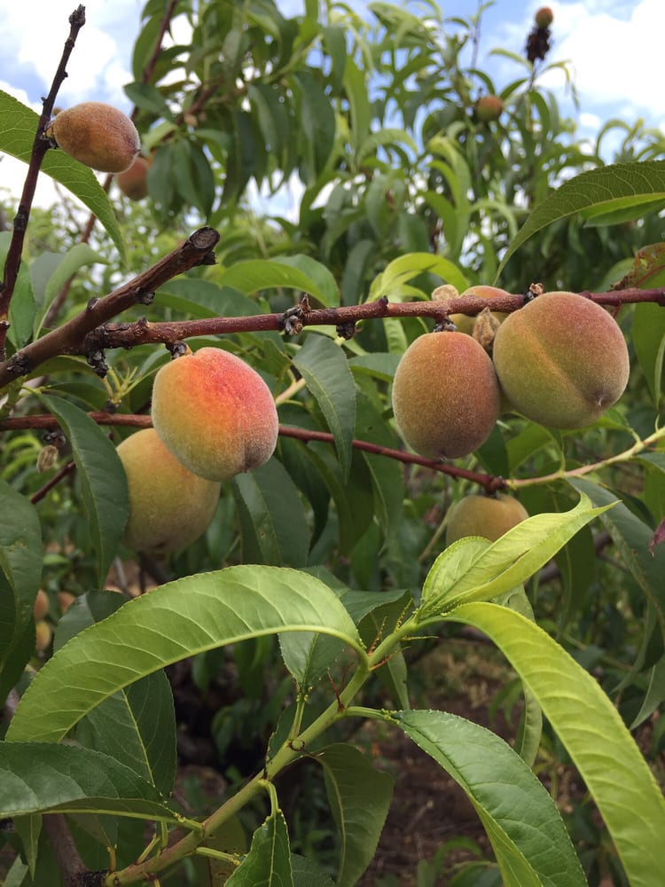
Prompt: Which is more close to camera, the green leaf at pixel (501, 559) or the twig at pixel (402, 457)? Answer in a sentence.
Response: The green leaf is closer.

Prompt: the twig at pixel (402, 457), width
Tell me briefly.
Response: About 0.5 cm, judging by the image.

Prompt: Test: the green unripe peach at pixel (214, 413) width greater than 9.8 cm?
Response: Nope

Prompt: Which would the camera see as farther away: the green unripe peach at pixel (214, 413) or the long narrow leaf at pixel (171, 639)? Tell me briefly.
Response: Farther: the green unripe peach

